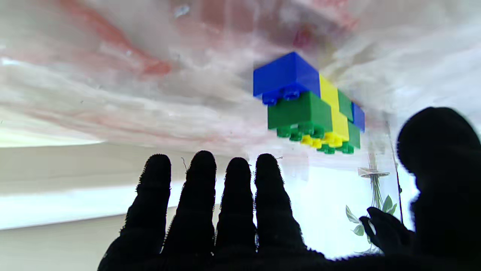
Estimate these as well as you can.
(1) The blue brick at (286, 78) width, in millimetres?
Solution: 26 mm
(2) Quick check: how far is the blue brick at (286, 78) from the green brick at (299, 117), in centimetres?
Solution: 2.5 cm
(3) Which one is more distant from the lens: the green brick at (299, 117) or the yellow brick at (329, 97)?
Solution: the yellow brick
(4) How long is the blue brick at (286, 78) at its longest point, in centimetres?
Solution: 4.3 cm
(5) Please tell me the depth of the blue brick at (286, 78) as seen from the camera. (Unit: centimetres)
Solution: 11.8 cm
